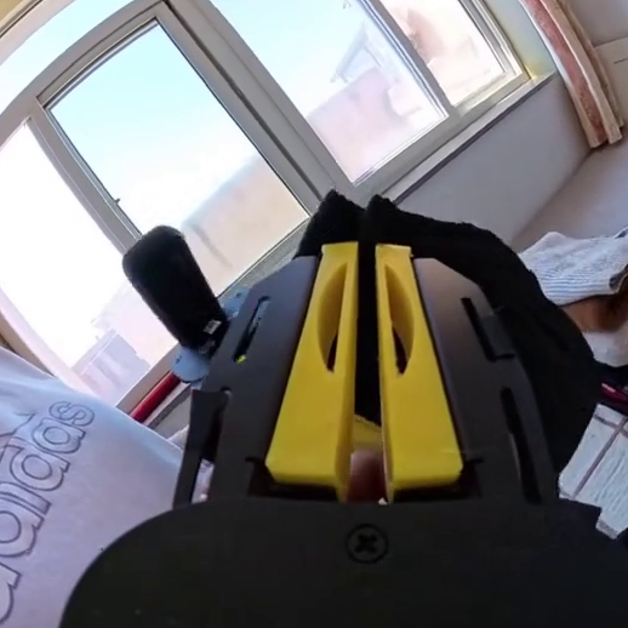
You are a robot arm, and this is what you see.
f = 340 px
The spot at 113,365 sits 1.60 meters from the camera.
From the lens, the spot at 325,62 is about 1.52 meters away.
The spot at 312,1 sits 1.43 meters from the camera.
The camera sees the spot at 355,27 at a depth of 1.50 meters.
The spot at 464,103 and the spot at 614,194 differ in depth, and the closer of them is the spot at 614,194.
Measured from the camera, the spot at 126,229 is 1.50 meters away.
